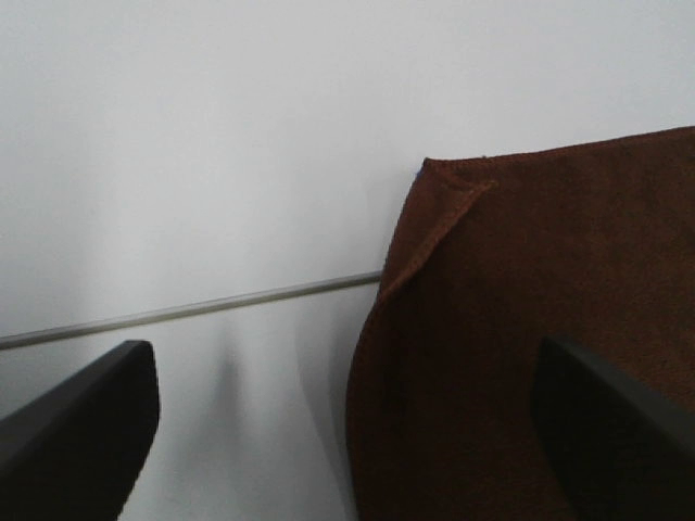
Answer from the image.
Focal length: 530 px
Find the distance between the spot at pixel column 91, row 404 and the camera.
Roughly 9.1 centimeters.

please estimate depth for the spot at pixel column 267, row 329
Roughly 19.5 centimeters.

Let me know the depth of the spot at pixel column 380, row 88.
Roughly 24.7 centimeters.

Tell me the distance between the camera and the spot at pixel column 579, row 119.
Roughly 24.2 centimeters.

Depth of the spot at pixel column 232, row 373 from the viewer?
Roughly 18.8 centimeters.

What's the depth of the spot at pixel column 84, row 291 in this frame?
Roughly 19.7 centimeters.

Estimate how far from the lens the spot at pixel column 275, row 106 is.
Roughly 23.9 centimeters.

